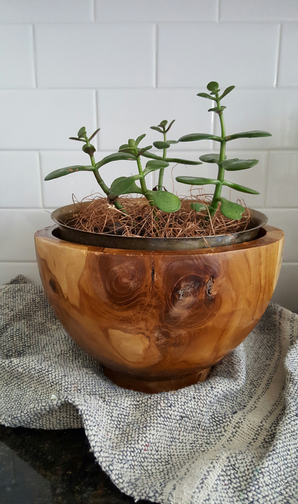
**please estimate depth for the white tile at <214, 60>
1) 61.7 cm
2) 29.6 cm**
1

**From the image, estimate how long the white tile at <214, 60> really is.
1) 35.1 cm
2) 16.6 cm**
2

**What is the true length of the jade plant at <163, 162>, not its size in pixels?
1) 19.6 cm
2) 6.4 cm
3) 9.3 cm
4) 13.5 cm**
1

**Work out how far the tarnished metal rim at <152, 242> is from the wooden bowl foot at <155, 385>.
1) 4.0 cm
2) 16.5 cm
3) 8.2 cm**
2

